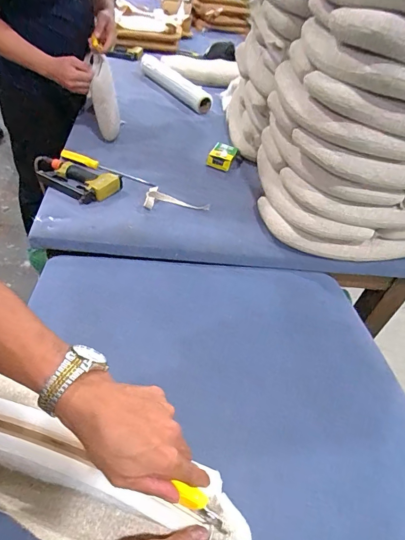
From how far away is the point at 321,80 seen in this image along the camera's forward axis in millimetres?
805

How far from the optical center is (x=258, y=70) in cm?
127.1

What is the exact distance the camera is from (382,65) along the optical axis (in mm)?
657

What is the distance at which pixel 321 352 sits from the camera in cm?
77.5

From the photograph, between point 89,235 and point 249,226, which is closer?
point 89,235

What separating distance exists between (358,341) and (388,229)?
290mm

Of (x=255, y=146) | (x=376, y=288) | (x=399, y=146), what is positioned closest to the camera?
(x=399, y=146)

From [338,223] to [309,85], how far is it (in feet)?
0.999

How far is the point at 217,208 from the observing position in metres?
1.075

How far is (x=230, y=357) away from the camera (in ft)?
2.408

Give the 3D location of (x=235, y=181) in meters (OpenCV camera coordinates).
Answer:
(0.100, -0.276, 1.217)

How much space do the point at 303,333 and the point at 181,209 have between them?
1.509 feet

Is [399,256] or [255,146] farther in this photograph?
[255,146]

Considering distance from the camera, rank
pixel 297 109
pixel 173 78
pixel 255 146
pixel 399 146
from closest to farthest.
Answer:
1. pixel 399 146
2. pixel 297 109
3. pixel 255 146
4. pixel 173 78

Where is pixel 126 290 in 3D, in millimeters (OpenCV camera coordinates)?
(-173, 48, 841)

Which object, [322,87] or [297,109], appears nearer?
[322,87]

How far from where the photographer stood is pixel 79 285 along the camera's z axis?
829mm

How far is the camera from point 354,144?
2.496ft

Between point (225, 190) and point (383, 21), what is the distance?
590 mm

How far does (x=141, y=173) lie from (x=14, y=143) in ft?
2.235

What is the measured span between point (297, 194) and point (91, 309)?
0.547 metres

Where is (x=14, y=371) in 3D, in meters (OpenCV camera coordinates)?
(-0.161, 0.087, 0.307)

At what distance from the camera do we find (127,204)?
1007 millimetres
